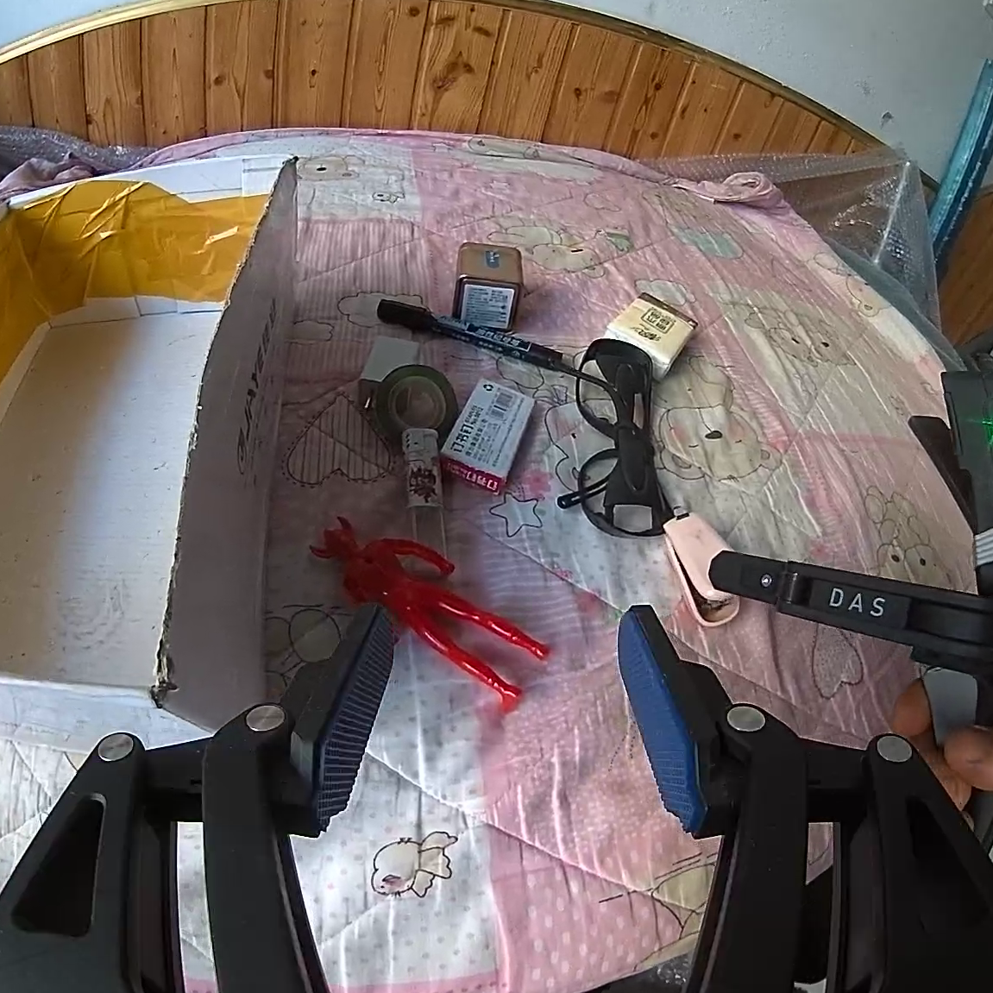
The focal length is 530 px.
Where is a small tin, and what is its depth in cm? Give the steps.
Location: (490, 285)
Edge pixels: (454, 283), (522, 291)
Span in the image = √((522 − 454)² + (291 − 283)²) = 68 px
Physical span ≈ 4.6 cm
Depth = focal length × physical span ÷ span in the image = 530 × 4.6 ÷ 68 = 35.9 cm
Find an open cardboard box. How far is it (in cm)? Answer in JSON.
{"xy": [221, 445], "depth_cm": 15.6}
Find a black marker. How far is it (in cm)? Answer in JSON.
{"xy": [471, 333], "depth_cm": 35.7}
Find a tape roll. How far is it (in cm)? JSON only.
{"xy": [415, 402], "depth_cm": 30.4}
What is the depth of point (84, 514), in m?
0.224
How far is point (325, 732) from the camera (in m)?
0.075
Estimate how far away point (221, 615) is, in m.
0.142
